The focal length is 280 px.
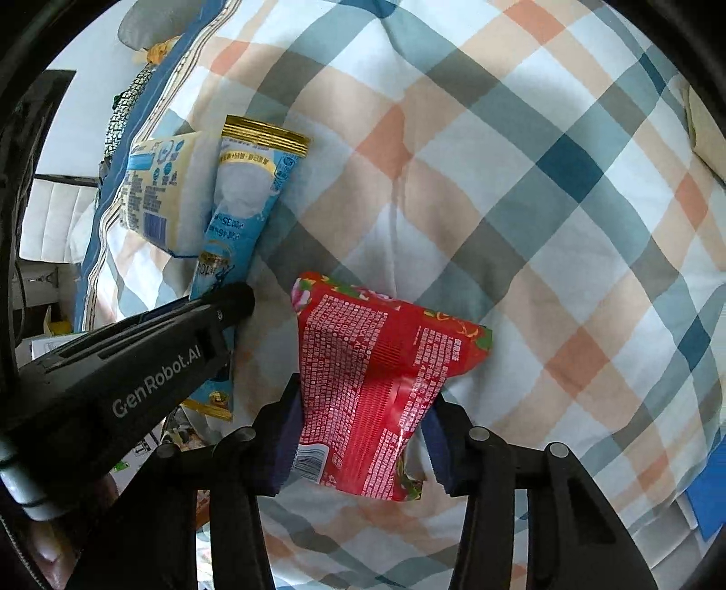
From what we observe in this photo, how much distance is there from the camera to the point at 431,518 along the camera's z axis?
13.5cm

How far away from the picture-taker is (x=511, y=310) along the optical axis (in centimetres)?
11.1

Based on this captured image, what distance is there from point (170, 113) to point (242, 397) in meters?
0.238

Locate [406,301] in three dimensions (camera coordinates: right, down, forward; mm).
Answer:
(20, -2, 123)

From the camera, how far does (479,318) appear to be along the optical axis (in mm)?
115

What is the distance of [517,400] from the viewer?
0.370 feet

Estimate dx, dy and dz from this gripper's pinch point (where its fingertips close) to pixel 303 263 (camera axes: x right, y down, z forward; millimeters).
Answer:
(-29, -58, 5)

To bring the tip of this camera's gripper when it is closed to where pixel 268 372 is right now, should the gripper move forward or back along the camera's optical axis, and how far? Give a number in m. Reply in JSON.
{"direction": "forward", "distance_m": 0.020}

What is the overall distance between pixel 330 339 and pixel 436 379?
0.041 meters

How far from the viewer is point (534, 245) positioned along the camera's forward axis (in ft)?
0.337

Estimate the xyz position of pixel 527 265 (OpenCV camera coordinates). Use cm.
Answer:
(7.3, -1.8, 10.5)

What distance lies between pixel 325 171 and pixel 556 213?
109mm

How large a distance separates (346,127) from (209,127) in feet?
0.333

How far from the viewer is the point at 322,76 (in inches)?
4.30

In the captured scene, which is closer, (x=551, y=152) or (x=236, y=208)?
(x=551, y=152)

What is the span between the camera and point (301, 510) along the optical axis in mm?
162

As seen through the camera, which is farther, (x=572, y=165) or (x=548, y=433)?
(x=548, y=433)

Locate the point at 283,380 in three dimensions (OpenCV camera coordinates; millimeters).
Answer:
(-43, 41, 146)

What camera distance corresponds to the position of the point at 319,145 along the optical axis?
0.395 ft

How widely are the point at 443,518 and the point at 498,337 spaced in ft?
0.394

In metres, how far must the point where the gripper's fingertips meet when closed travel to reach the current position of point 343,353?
0.036

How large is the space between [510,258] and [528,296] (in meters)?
0.019

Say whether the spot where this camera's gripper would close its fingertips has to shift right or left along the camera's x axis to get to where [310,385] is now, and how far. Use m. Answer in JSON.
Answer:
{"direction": "left", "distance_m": 0.021}

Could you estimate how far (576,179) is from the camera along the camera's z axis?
8.7 centimetres
